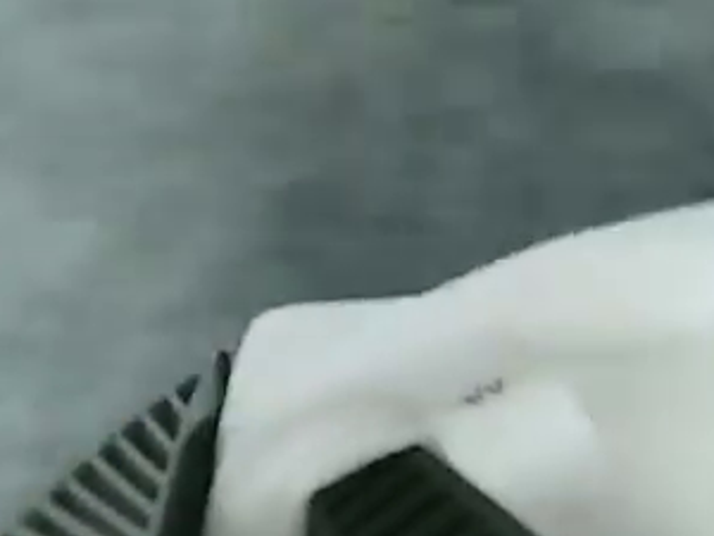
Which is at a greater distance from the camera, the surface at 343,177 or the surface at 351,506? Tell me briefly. That's the surface at 343,177.
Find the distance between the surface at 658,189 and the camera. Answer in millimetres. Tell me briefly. Maybe 149mm.
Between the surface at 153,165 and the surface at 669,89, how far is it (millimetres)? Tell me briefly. That's roughly 76mm.
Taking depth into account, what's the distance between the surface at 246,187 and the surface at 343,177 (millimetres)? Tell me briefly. The distance is about 15mm.
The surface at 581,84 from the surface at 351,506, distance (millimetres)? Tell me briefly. It's about 70mm.
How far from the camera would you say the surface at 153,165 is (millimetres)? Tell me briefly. Maybe 164mm.
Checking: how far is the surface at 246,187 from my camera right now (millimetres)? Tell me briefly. About 163mm.
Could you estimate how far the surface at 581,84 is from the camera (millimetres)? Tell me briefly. The depth is 150mm.
